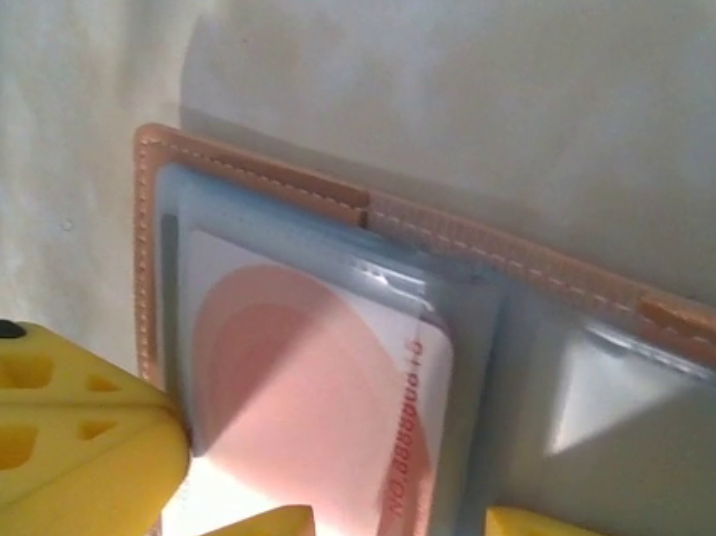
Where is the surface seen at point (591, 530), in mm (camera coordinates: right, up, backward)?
(31, -35, -84)

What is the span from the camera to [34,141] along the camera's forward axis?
0.181m

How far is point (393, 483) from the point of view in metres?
0.097

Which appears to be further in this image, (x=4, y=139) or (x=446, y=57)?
(x=4, y=139)

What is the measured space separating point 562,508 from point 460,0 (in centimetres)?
6.9

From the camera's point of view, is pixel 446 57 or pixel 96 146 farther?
pixel 96 146

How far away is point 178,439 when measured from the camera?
125 millimetres

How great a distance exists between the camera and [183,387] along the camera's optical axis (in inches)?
5.19

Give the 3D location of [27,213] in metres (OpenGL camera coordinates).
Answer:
(-0.094, 0.015, -0.193)

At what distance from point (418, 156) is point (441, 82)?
0.035ft

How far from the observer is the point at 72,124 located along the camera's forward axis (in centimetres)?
16.4

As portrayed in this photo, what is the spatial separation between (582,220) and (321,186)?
44 mm

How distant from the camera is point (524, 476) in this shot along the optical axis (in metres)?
0.090

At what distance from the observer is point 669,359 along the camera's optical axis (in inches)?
2.92

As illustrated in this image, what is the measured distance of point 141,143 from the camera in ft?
0.465

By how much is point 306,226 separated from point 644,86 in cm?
5.2

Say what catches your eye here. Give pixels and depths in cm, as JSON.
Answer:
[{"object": "pink-circled credit card", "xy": [304, 402], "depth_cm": 10.7}]

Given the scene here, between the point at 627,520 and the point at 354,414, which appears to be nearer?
the point at 627,520
